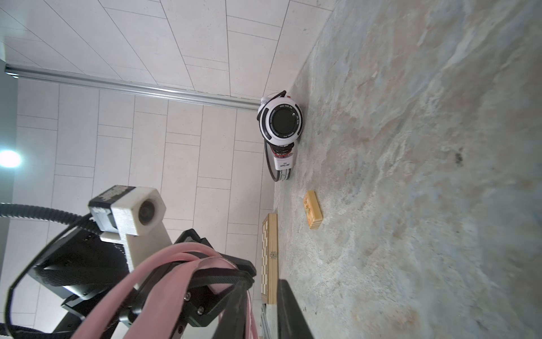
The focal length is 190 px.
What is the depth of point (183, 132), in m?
0.744
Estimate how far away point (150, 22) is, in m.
0.437
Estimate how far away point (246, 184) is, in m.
0.762
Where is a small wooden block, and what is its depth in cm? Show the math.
Location: (315, 218)
Endpoints: (307, 191), (317, 227)
Apparent span = √((317 − 307)² + (227 − 191)²) = 37 px
True span ≈ 6.1 cm
Distance from the camera = focal length × true span ÷ apparent span = 190 × 6.1 ÷ 37 = 31.3 cm
